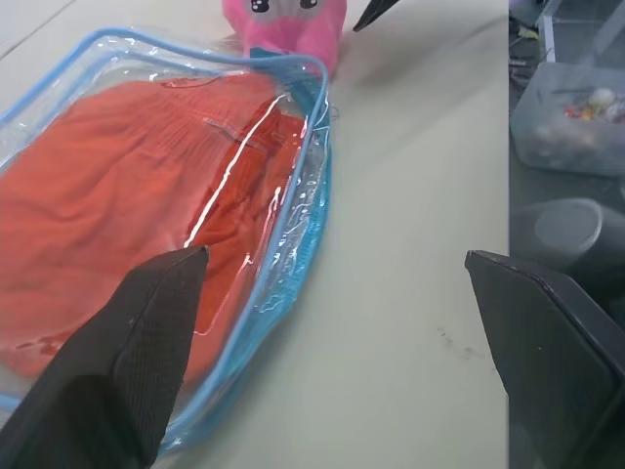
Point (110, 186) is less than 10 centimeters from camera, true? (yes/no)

no

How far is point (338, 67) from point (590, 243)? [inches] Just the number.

11.5

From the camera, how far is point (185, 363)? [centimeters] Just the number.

8.3

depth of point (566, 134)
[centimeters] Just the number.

104.6

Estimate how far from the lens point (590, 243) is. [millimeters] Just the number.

364

